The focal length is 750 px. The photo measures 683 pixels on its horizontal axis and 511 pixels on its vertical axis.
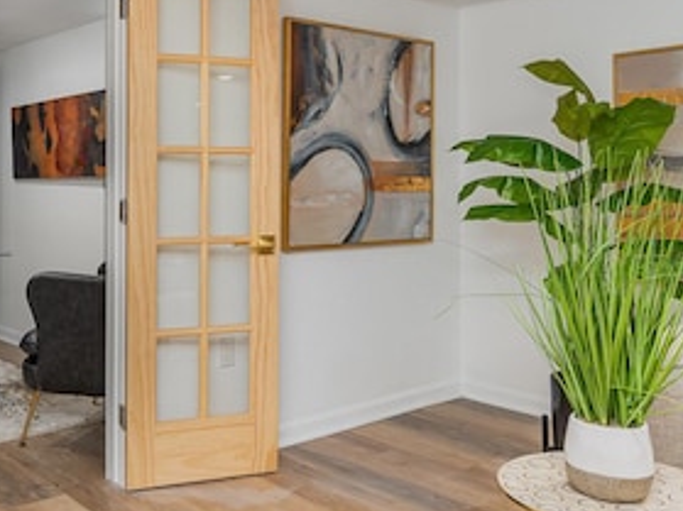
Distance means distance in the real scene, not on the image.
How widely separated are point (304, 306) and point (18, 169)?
278 centimetres

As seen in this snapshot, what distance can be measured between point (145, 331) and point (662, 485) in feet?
6.11

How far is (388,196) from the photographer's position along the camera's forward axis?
13.5 ft

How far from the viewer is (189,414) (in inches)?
125

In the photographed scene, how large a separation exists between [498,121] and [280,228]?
1537mm

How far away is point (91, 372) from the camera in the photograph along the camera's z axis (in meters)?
3.28

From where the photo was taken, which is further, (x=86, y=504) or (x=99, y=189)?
(x=99, y=189)

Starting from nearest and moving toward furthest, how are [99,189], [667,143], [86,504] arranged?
[86,504] → [667,143] → [99,189]

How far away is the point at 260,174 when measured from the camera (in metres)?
3.23

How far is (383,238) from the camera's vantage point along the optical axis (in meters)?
4.12

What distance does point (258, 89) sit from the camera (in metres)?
3.17

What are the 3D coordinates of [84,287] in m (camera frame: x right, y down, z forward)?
(-1.13, 0.14, 3.18)

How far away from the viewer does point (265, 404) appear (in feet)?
10.9

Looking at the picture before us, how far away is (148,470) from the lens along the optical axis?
9.99 ft

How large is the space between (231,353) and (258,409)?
0.27m

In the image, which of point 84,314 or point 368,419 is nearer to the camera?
point 84,314

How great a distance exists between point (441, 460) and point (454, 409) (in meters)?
0.82

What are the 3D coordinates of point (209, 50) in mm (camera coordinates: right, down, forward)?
(-562, -871, 3067)

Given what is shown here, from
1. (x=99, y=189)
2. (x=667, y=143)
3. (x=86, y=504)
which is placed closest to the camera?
(x=86, y=504)

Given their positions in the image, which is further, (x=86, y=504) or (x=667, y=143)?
(x=667, y=143)

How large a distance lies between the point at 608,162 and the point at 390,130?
1.30 meters

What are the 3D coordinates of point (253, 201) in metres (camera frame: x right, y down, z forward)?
(-0.39, -0.23, 3.23)

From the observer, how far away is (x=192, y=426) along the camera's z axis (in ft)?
10.4
